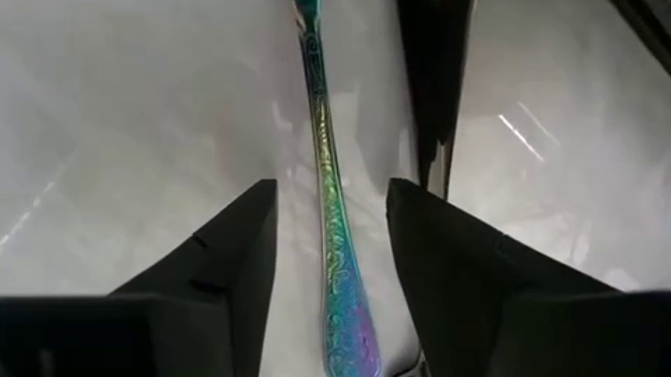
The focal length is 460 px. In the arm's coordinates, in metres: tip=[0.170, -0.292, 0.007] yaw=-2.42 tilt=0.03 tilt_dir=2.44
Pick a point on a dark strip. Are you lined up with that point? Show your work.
Dark strip: at (427, 17)
Where the gripper would land: (340, 185)
Offset right in the image ~ 0.019 m
Offset up in the image ~ 0.042 m
Image right, in the arm's axes = (cos(yaw), sin(yaw)) = (cos(-2.42), sin(-2.42)) = (-0.751, -0.661)
Image up, in the arm's axes = (-sin(yaw), cos(yaw)) = (0.661, -0.751)
Move = offset right * image right + offset up * image up = 0.019 * (-0.751, -0.661) + 0.042 * (0.661, -0.751) = (0.013, -0.044) m
Goal = tip + move = (0.170, -0.292) + (0.013, -0.044) = (0.183, -0.336) m
Length of the move = sqrt(0.013**2 + (-0.044)**2) = 0.046 m
Lined up (within 0.02 m)? 0.046 >= 0.02, so no
